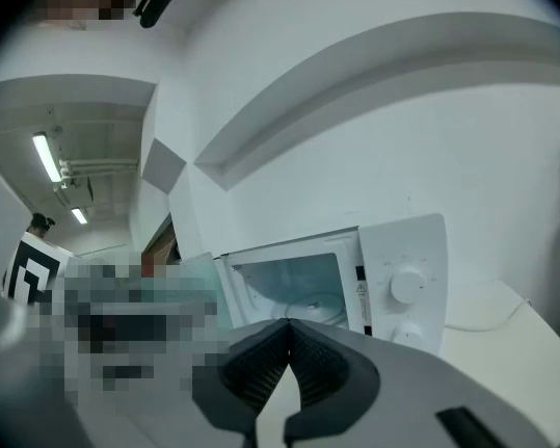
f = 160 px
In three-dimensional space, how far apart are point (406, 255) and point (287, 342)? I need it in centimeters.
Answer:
Straight line: 14.7 centimeters.
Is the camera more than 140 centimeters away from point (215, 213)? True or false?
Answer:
false
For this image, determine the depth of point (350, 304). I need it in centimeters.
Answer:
The camera is 20.9 centimeters from point (350, 304).
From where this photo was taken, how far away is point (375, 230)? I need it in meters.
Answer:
Approximately 0.154 meters.
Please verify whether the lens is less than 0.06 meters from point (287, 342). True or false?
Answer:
false
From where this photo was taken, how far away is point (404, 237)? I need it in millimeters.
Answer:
135 millimeters, roughly.
